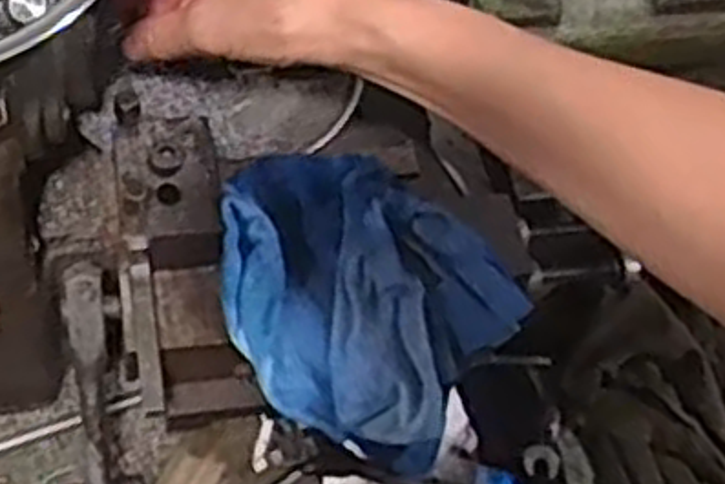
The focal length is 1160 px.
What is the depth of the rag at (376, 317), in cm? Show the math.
Edges: (223, 186), (502, 348)
Real size ≈ 12.5 cm
Apparent size = √((502 - 223)² + (348 - 186)²) = 323 px
Depth = focal length × real size / apparent size = 1160 × 12.5 / 323 = 44.9 cm
